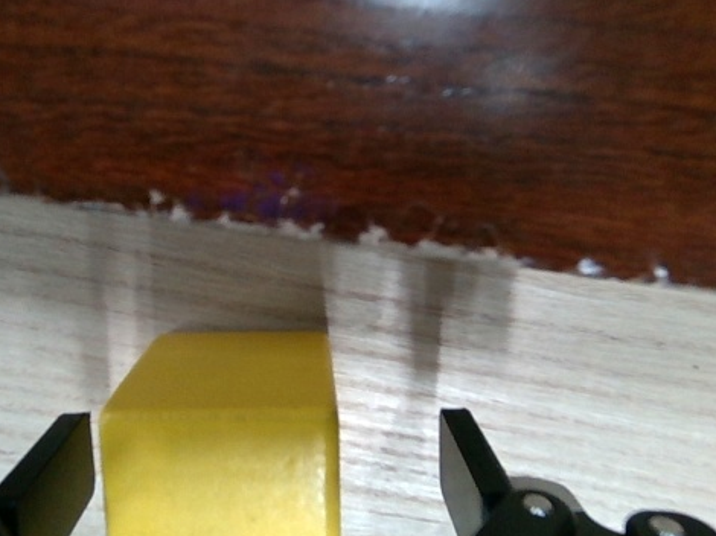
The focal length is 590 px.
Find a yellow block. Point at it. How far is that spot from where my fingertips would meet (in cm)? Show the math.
Where the fingertips would meet: pixel (266, 421), depth ≈ 16.4 cm
Yellow block: pixel (218, 428), depth ≈ 11.8 cm
Ahead = object depth - fingertip depth = 11.8 - 16.4 = -4.6 cm
Right of the fingertips ≈ -0.7 cm
Down from the fingertips ≈ -1.5 cm
Straight-line distance = sqrt(ahead^2 + right^2 + down^2) = sqrt((-4.6)^2 + (-0.7)^2 + (-1.5)^2) = 4.9 cm
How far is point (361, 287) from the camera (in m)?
0.164
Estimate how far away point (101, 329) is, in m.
0.166
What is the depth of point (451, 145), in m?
0.076
